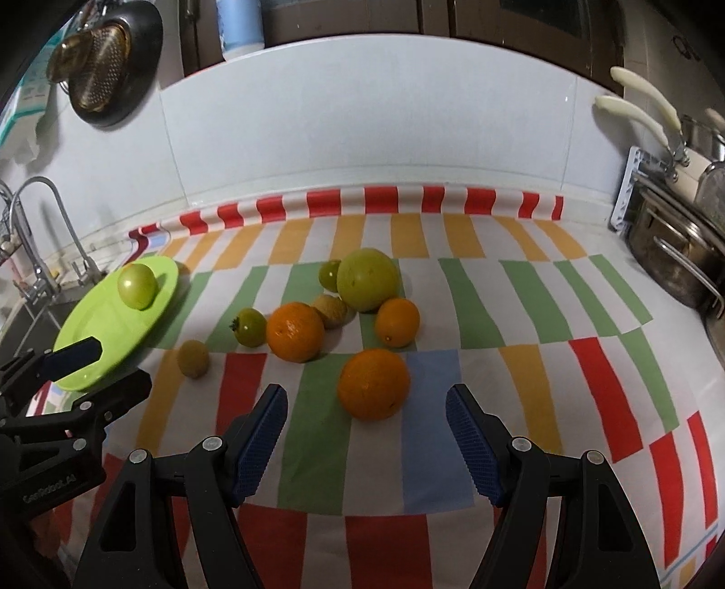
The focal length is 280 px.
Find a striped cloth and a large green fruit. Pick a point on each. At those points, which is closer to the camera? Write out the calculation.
Striped cloth: pixel (520, 371), depth ≈ 17.5 cm
Large green fruit: pixel (368, 280), depth ≈ 19.7 cm
Compare the depths: 17.5 < 19.7
Closer to the camera: striped cloth
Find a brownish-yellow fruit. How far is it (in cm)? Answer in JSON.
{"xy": [193, 359], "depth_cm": 17.6}
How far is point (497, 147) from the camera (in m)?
0.30
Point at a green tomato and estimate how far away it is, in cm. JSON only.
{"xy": [137, 285], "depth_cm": 22.1}
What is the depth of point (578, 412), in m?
0.14
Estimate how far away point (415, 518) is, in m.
0.12
